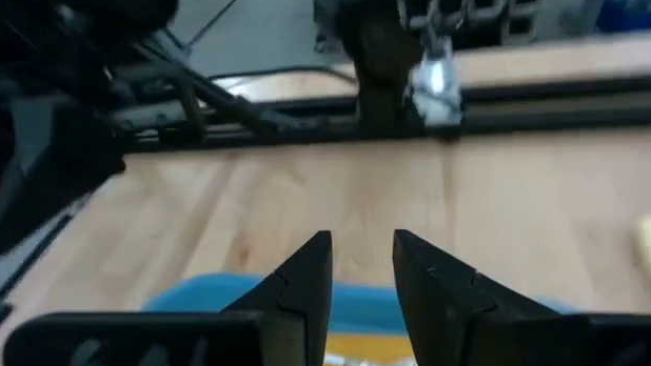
Is the spot at pixel x=598, y=168 in excess of 20 cm from the lens? Write 1 for yes and 0 for no.
Answer: 1
Straight-line distance, the spot at pixel x=509, y=191 to the spot at pixel x=143, y=240 in centimeters?
Answer: 35.6
Given the spot at pixel x=183, y=240 and the spot at pixel x=86, y=200, return the one closer to the camera.
Answer: spot at pixel x=183, y=240
Can you tell how far the spot at pixel x=143, y=240 is from the camera in centimeters?
Answer: 34.8
Please identify which of the spot at pixel x=15, y=114 and the spot at pixel x=618, y=51 is nearest the camera.
Answer: spot at pixel x=15, y=114
